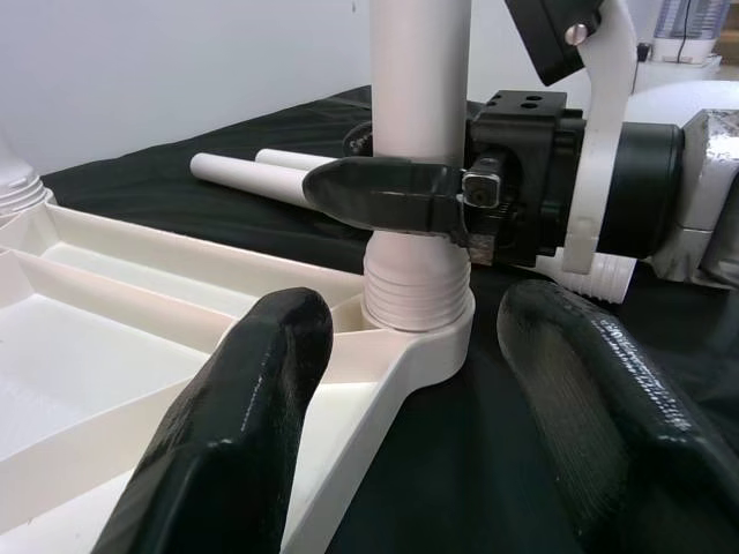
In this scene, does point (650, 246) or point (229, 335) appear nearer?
point (229, 335)

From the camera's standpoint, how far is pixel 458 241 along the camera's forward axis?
0.166 metres

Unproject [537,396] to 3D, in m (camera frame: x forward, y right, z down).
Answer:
(0.085, 0.030, 0.021)

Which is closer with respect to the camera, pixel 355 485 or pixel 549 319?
pixel 549 319

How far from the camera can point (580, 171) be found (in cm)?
15.0

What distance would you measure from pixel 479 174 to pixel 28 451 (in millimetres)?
185

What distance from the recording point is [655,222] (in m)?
0.153

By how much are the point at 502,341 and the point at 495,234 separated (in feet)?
0.218

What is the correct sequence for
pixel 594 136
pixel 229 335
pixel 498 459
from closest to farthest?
pixel 229 335 → pixel 594 136 → pixel 498 459

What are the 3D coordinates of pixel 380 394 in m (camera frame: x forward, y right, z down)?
(0.194, 0.004, 0.048)

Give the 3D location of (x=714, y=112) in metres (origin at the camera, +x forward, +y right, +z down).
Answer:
(0.146, 0.108, -0.052)

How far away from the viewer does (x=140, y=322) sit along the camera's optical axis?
0.268 m

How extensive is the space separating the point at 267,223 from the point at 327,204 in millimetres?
224

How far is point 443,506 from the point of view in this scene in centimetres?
18.4

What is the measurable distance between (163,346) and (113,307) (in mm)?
47

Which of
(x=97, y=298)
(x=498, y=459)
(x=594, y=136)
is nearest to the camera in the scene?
(x=594, y=136)

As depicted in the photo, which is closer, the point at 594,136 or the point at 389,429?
the point at 594,136

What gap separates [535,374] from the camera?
8.6 cm

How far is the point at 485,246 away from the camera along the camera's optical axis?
0.547ft

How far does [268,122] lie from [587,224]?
65.9 centimetres

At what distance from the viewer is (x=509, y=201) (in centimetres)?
16.0

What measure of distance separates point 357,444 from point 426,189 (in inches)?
3.96

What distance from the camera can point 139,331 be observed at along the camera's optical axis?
27.0 cm
